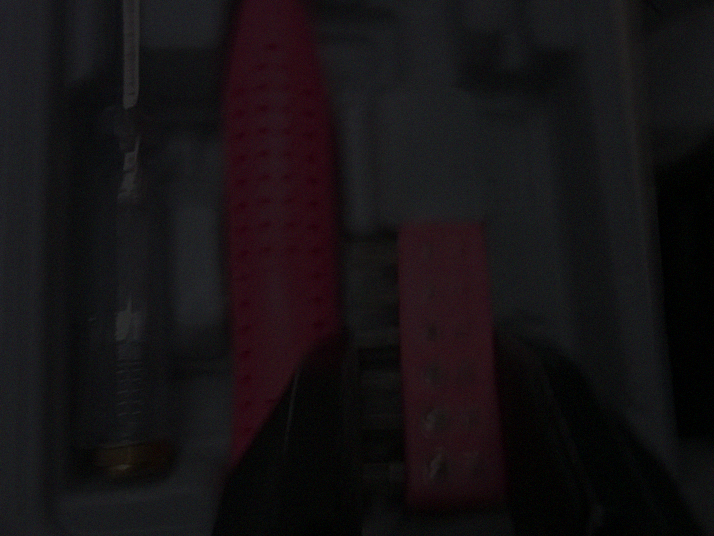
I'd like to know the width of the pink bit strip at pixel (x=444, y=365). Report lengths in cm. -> around 1.5 centimeters
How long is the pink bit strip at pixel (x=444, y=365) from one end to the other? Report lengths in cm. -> around 5.1 centimeters
